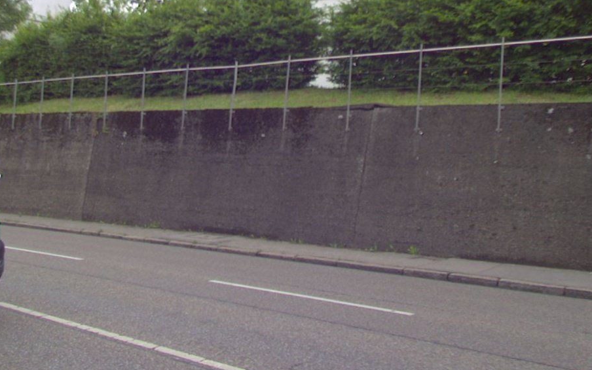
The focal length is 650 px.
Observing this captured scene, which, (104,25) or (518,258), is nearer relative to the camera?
(518,258)

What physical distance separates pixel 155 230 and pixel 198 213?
148cm

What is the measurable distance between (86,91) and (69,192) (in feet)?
19.8

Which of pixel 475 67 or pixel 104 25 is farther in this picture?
pixel 104 25

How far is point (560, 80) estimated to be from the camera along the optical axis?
1381cm

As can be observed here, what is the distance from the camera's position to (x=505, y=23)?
13819mm

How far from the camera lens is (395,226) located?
12.5 metres

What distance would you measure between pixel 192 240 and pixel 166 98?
287 inches

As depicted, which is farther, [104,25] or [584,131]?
[104,25]

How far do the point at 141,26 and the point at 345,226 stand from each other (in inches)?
460

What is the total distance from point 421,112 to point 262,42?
259 inches

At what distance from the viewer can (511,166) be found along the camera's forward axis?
450 inches

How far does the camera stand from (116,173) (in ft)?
56.7

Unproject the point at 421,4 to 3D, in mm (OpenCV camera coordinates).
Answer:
(2904, -4099, 15458)

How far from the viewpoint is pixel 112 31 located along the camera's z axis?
20959 millimetres

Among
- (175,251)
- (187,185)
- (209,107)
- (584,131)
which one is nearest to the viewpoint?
(584,131)

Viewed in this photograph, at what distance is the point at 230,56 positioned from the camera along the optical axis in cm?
1831

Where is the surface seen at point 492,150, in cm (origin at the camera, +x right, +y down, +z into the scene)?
(334, -59, 1160)

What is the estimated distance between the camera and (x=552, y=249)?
10.9 metres

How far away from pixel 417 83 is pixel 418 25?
1355 millimetres

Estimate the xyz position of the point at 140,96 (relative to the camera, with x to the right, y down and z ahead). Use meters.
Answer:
(-5.12, -2.81, 21.00)

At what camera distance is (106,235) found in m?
15.1

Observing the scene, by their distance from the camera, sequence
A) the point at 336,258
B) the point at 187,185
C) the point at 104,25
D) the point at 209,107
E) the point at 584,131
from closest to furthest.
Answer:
the point at 584,131, the point at 336,258, the point at 187,185, the point at 209,107, the point at 104,25
